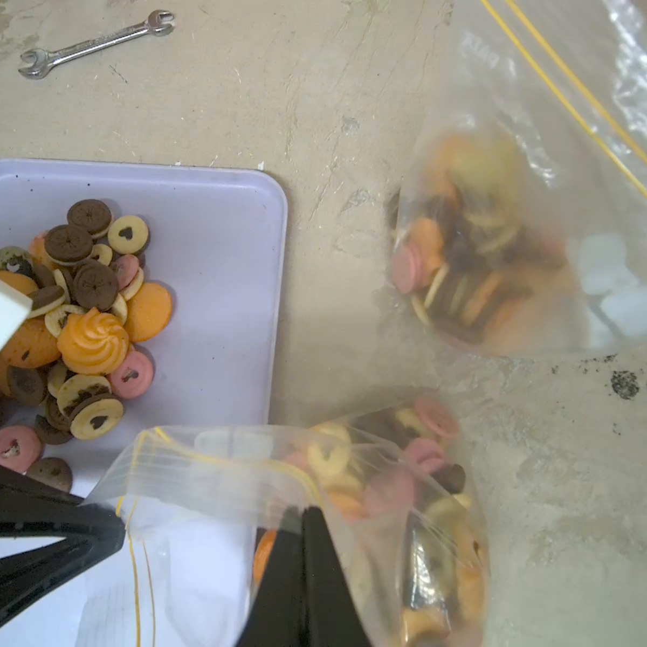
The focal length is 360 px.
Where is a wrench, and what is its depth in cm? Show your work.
Position in the image: (38, 59)
Edges: (19, 69), (171, 21)
Apparent span = sqrt((171 - 19)^2 + (69 - 21)^2) = 159 px
Real span: about 15.3 cm
Depth = focal length * real span / apparent span = 360 * 15.3 / 159 = 34.6 cm
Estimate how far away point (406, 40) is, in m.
0.34
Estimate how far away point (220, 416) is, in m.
0.25
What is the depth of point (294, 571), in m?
0.07
